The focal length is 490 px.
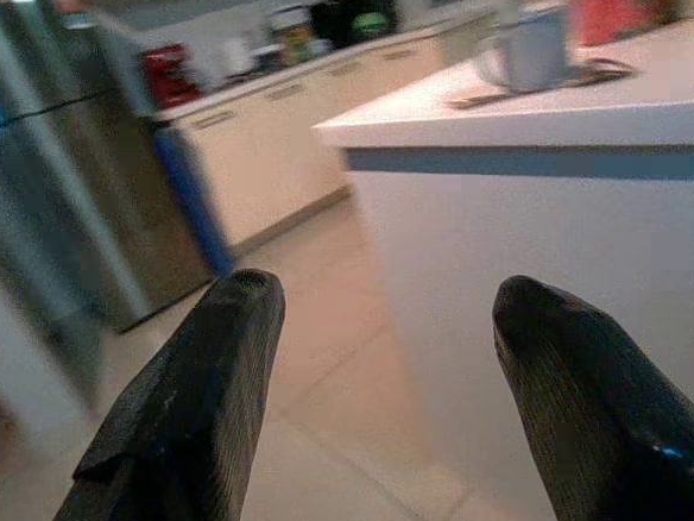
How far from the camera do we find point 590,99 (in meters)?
0.477

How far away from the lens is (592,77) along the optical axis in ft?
1.745

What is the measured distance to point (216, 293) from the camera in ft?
0.272

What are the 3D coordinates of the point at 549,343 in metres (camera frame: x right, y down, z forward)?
(0.032, 0.013, 0.077)

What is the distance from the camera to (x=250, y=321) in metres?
0.076

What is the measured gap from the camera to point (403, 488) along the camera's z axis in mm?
1004

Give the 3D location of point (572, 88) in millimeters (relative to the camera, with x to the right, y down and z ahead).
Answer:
(249, -190, 527)

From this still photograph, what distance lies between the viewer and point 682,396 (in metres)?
0.069

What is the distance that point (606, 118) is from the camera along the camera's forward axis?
44.2 centimetres

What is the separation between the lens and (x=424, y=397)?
37.66 inches

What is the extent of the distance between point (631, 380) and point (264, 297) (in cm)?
5.8

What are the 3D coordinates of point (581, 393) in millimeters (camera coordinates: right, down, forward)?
(32, 18, 66)

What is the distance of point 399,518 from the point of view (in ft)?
3.114

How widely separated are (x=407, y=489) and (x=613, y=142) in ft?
2.665

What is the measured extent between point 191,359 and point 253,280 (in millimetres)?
25

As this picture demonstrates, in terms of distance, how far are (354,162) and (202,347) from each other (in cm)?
71.1

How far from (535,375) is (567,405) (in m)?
0.013

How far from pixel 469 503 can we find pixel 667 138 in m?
0.784
